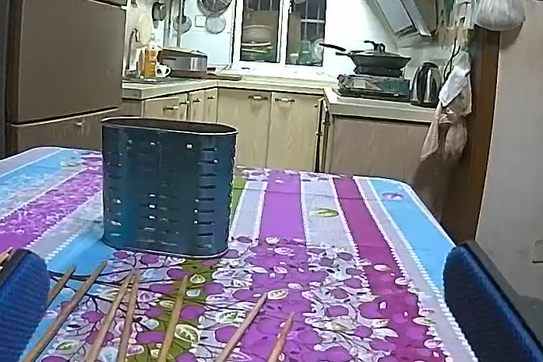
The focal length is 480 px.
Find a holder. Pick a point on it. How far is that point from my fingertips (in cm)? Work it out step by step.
Where the fingertips would meet: at (250, 251), depth: about 12.9 cm
Holder: at (168, 187), depth: about 50.3 cm
Ahead = object depth - fingertip depth = 50.3 - 12.9 = 37.4 cm
Right of the fingertips: about -8.5 cm
Down from the fingertips: about 3.6 cm
Distance = sqrt(ahead^2 + right^2 + down^2) = sqrt(37.4^2 + (-8.5)^2 + 3.6^2) = 38.5 cm
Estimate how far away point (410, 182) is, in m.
1.91
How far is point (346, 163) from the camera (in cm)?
193.8
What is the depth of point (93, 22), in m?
1.40
